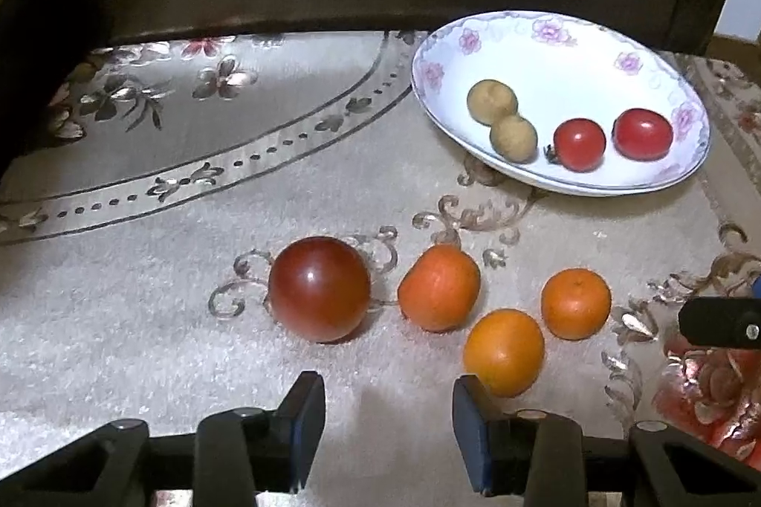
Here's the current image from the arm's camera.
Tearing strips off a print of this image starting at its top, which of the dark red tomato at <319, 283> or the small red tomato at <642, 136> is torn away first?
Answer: The small red tomato.
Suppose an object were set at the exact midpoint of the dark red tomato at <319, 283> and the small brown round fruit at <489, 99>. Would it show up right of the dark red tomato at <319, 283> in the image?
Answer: Yes.
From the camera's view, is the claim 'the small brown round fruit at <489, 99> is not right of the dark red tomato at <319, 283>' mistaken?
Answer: Yes.
